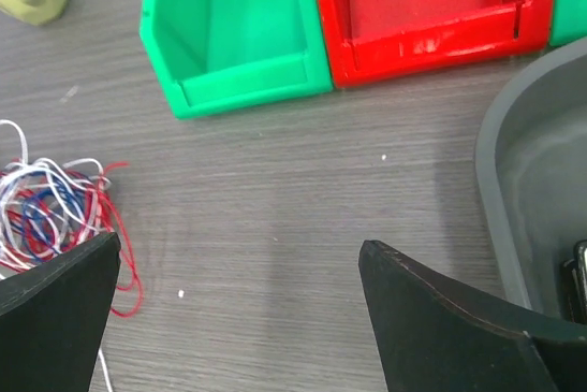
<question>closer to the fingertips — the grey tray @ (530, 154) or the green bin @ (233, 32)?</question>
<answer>the grey tray</answer>
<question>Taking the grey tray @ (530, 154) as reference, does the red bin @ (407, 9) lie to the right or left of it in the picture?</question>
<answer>left</answer>
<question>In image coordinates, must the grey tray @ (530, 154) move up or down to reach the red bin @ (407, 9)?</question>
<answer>up</answer>
